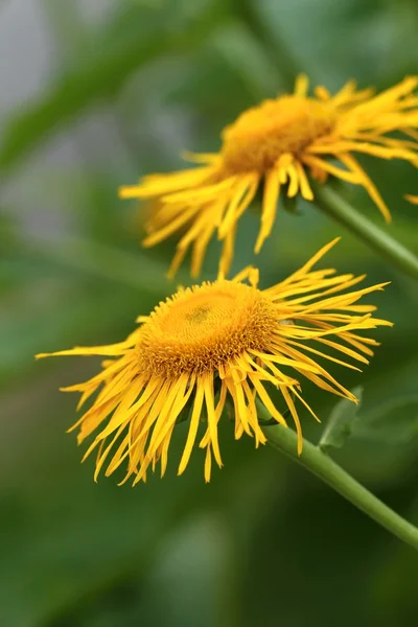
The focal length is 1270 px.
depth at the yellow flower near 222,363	25.4 centimetres
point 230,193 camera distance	31.6 centimetres
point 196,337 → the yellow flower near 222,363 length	1.0 centimetres
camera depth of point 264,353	25.5 centimetres
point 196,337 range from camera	26.1 centimetres
